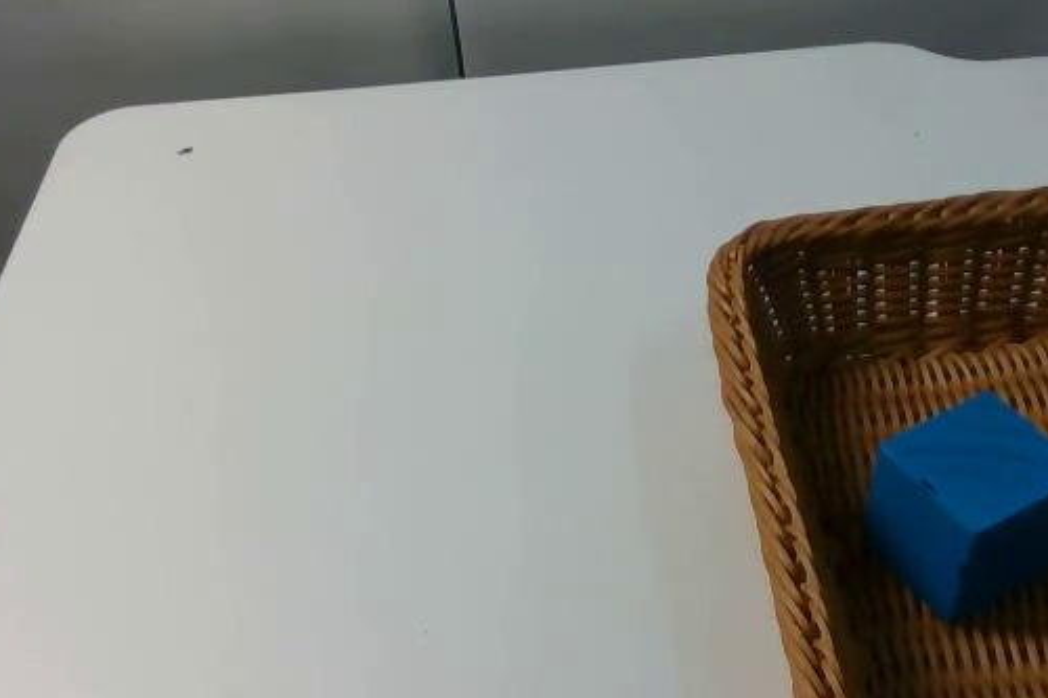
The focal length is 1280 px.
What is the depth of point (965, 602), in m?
0.456
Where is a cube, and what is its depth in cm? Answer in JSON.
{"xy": [973, 502], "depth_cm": 43.3}
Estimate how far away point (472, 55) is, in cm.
83.1
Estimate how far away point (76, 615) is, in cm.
52.8
